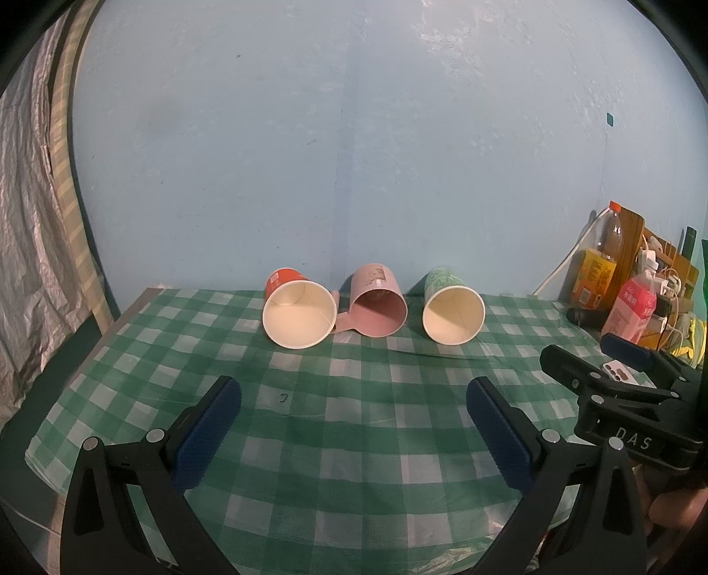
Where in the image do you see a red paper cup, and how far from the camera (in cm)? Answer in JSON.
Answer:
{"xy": [298, 309], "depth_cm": 35.2}

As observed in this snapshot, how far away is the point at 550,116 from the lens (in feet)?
1.014

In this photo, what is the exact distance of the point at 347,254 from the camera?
0.429 meters

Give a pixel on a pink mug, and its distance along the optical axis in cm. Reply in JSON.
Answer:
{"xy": [379, 303], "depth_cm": 38.6}

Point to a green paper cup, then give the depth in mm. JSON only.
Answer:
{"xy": [452, 312], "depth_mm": 397}

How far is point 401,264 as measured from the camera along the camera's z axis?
17.53 inches

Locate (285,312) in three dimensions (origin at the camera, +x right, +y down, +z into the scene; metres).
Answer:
(-0.086, 0.020, 0.345)

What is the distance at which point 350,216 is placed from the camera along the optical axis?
40.0cm

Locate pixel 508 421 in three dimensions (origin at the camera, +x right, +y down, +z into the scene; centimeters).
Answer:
(4.9, 3.9, 6.9)

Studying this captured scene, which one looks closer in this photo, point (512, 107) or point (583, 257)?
point (512, 107)

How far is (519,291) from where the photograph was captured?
49.3cm

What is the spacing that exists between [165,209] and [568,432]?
0.658m

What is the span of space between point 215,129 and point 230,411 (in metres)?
0.397

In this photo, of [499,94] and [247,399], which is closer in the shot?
[247,399]

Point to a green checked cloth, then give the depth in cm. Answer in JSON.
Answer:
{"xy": [354, 442], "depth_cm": 22.1}

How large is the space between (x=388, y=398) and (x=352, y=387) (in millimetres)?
39

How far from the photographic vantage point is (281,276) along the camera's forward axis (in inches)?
13.81

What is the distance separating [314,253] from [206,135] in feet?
0.855

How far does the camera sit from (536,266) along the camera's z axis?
466 mm

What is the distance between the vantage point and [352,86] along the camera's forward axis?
300 mm

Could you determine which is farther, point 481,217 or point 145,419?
point 481,217
